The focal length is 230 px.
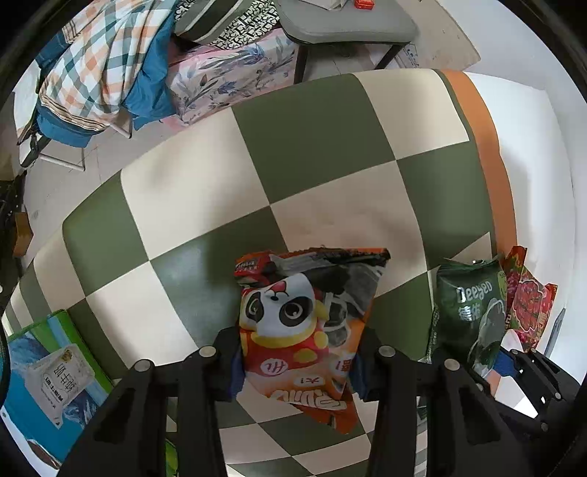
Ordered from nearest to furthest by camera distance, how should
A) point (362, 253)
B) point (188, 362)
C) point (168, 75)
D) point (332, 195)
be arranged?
point (188, 362) → point (362, 253) → point (332, 195) → point (168, 75)

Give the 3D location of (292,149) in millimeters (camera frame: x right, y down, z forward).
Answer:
(-1, -51, 105)

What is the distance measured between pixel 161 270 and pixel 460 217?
0.189 meters

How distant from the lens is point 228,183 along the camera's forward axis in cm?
10.5

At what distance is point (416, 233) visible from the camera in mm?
119

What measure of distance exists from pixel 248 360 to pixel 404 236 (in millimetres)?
103

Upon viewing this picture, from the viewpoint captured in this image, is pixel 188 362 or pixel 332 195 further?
pixel 332 195

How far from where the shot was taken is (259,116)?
0.329 feet

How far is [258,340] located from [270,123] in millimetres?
101

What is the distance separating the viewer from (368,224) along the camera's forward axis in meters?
0.115

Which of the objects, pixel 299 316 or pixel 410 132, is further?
pixel 410 132

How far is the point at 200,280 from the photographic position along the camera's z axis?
11.2cm

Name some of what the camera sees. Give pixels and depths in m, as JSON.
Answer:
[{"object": "panda packet", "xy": [305, 330], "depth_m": 0.074}]

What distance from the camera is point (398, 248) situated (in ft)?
0.391

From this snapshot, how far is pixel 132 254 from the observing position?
10.6cm

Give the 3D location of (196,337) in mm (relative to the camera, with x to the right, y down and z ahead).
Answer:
(-59, 52, 117)

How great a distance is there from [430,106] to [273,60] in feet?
1.977

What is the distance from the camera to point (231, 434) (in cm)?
13.6
